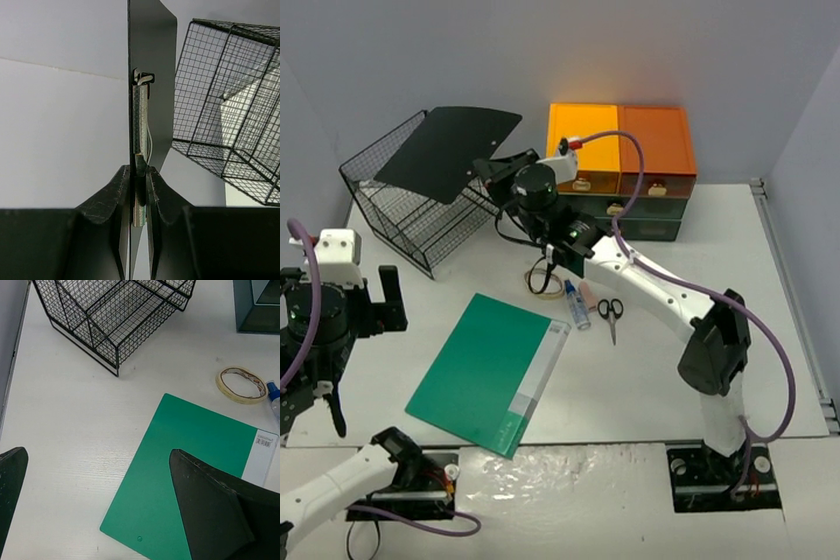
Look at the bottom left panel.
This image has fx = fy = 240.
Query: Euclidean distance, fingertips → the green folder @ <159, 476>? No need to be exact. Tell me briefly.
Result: approx 35 cm
